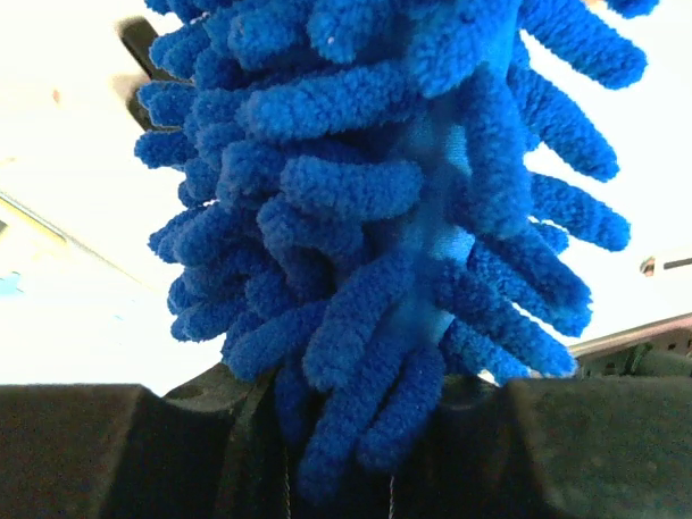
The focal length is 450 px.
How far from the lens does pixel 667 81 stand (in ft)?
1.591

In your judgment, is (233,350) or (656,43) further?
(656,43)

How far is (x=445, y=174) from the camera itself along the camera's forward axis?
72mm

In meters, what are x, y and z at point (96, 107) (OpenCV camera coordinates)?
(-0.151, -0.092, 0.266)

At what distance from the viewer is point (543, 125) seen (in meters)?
0.075

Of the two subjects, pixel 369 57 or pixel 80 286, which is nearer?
pixel 369 57

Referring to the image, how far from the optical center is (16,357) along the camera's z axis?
0.839ft

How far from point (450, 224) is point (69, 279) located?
0.259 m

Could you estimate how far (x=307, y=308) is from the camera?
0.081 meters

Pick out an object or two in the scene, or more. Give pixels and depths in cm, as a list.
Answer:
- duster [413, 210]: 7.2 cm

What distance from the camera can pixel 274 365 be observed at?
3.23 inches

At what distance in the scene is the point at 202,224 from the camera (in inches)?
3.22

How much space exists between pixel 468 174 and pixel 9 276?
272mm

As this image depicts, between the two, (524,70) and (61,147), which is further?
(61,147)

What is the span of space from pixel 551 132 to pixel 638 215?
1.651 ft

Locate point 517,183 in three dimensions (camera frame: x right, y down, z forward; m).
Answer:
(0.024, -0.011, 0.063)

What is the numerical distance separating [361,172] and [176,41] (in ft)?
0.189

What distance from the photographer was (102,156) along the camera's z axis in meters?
0.271
